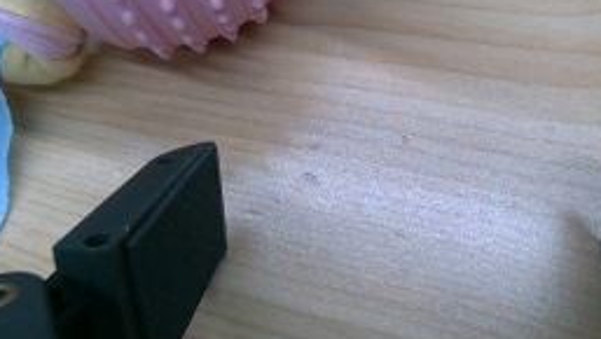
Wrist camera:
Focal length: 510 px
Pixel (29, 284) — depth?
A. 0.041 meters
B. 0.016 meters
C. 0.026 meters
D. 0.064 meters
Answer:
D.
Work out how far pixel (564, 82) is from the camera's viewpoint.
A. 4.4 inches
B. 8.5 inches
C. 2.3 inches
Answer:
A.
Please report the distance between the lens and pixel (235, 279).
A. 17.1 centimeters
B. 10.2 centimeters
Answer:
B.
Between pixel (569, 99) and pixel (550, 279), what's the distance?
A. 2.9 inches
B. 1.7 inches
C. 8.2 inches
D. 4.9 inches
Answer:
B.
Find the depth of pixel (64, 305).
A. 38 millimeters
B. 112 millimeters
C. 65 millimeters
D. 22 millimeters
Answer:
C.
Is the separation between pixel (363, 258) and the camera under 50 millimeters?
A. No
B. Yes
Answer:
A.
